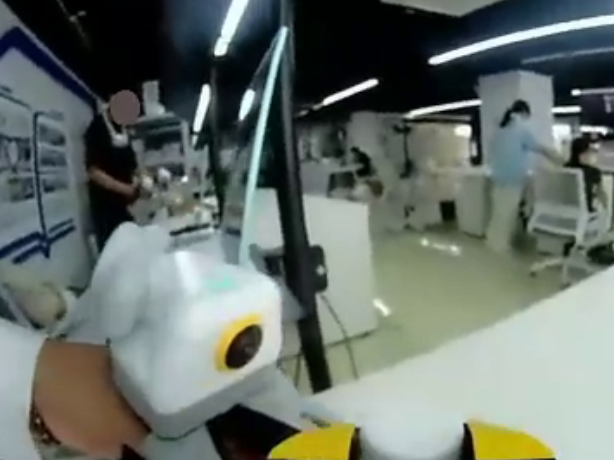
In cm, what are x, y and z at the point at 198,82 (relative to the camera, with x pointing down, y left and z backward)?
(-194.9, 154.8, -448.7)

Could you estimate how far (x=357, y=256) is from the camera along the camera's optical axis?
1.930 meters

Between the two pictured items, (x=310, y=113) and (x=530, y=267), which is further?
(x=310, y=113)

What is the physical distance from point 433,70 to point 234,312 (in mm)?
5471

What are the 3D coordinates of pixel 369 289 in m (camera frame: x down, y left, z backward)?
(0.332, -0.344, -1.998)

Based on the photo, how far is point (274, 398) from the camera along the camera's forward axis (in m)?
0.174

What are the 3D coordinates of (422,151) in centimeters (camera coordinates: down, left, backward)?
(-111.1, -155.9, -479.5)

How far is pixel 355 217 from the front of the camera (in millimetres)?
1890

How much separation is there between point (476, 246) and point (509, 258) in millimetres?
541

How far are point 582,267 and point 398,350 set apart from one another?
1754 mm

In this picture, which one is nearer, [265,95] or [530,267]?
[265,95]

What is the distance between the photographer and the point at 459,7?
2841 millimetres

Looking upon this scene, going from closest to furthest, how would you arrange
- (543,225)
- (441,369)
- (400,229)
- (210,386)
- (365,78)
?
1. (210,386)
2. (441,369)
3. (543,225)
4. (400,229)
5. (365,78)

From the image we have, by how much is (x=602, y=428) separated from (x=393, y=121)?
16.933 feet

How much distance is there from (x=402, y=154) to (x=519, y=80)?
1.945 metres

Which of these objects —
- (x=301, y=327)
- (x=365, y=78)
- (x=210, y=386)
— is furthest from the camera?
(x=365, y=78)

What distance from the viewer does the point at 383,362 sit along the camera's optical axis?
68.95 inches

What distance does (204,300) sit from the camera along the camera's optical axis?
0.413 ft

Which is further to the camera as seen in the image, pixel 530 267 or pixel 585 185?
pixel 530 267

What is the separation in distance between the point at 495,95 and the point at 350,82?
206.0cm

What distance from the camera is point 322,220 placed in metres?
1.858

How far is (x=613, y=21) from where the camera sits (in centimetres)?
243.2

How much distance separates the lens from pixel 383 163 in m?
5.051
